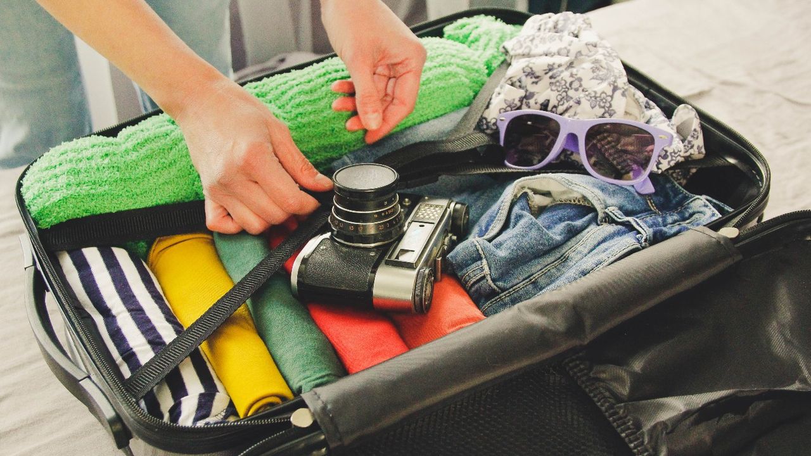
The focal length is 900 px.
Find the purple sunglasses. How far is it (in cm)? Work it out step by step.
Location: (587, 139)
Edge pixels: (500, 132), (657, 156)
Apparent size = sqrt((657 - 500)^2 + (156 - 132)^2) = 159 px
Physical size: about 14.2 cm
Distance from the camera = focal length * physical size / apparent size = 900 * 14.2 / 159 = 80.4 cm
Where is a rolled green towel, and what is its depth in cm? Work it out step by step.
Location: (289, 97)
Edge pixels: (26, 202), (517, 32)
Apparent size = sqrt((517 - 26)^2 + (202 - 32)^2) = 520 px
Physical size: about 44.0 cm
Distance from the camera = focal length * physical size / apparent size = 900 * 44.0 / 520 = 76.2 cm
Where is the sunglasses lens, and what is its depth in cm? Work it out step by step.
Location: (619, 150)
Edge pixels: (585, 144), (652, 156)
Apparent size = sqrt((652 - 585)^2 + (156 - 144)^2) = 68 px
Physical size: about 6.0 cm
Distance from the camera = focal length * physical size / apparent size = 900 * 6.0 / 68 = 79.4 cm
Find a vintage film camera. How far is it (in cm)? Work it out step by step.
Location: (378, 244)
Edge pixels: (294, 290), (464, 204)
Apparent size = sqrt((464 - 294)^2 + (290 - 204)^2) = 191 px
Physical size: about 14.4 cm
Distance from the camera = focal length * physical size / apparent size = 900 * 14.4 / 191 = 67.9 cm
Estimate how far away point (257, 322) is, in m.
0.688
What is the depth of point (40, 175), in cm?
73.9
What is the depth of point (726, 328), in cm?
64.1
